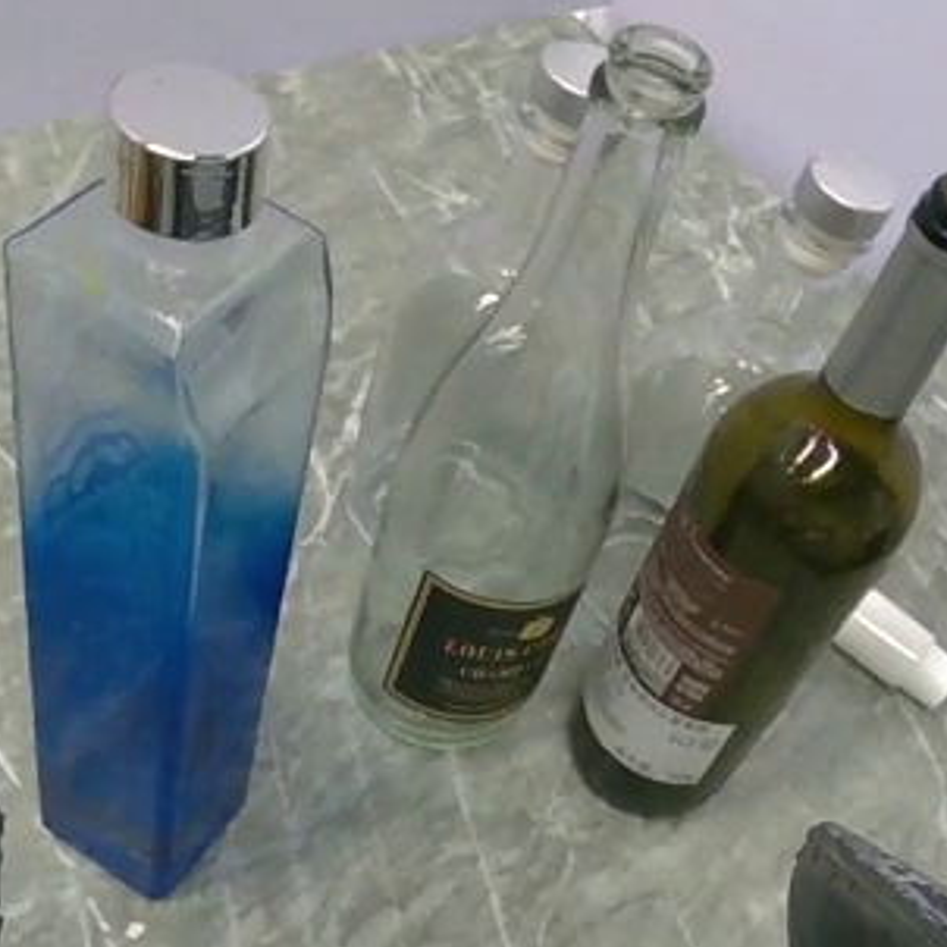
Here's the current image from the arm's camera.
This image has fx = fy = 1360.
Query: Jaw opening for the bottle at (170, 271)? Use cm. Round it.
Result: Close to 7 centimetres.
